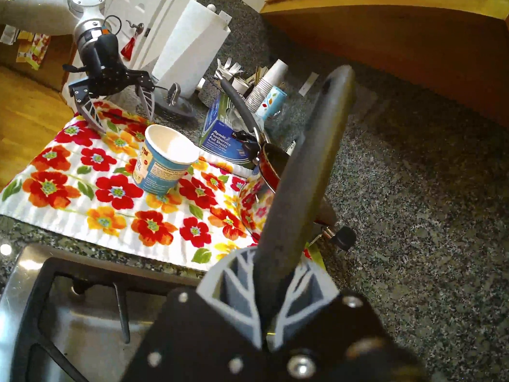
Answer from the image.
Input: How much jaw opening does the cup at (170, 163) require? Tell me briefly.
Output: 0.076m wide.
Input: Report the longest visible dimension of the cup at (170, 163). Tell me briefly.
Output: around 0.113m
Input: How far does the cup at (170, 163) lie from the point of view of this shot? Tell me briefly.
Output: Roughly 0.338m.
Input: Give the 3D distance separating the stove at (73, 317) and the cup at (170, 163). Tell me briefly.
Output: Just about 0.223m.
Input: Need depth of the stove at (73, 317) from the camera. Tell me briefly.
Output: It's about 0.188m away.
